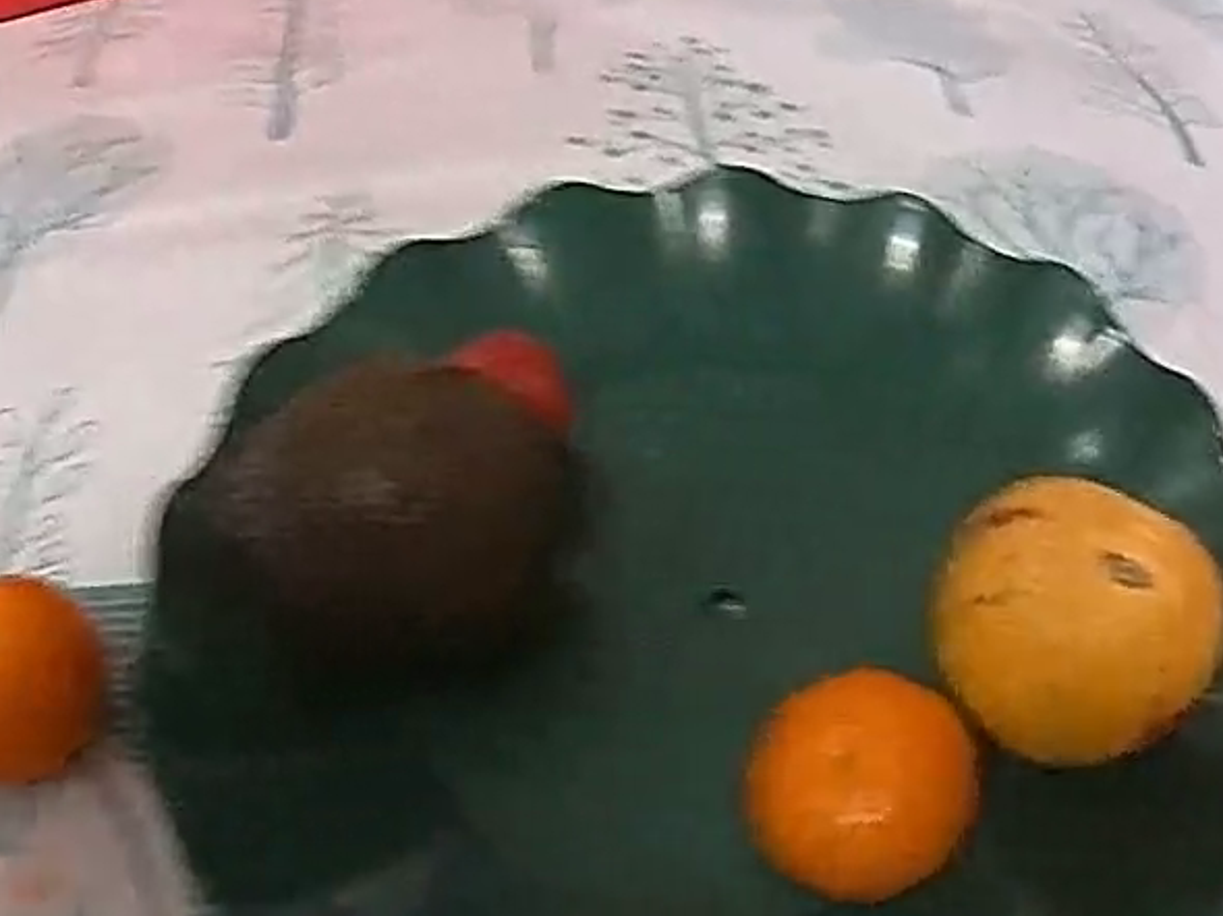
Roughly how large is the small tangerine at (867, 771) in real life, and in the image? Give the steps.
Actual size ≈ 4.0 cm
Opposite edges: (825, 900), (899, 676)
Size in the image = sqrt((899 - 825)^2 + (900 - 676)^2) = 236 px
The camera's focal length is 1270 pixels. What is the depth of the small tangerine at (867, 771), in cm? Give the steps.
Distance = focal length * actual size / size in the image = 1270 * 4.0 / 236 = 21.5 cm
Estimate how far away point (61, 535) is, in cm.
31.2
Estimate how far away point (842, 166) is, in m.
0.34
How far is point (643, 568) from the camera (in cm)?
26.7
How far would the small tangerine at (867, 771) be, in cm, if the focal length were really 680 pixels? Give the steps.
Distance = focal length * actual size / size in the image = 680 * 4.0 / 236 = 11.5 cm
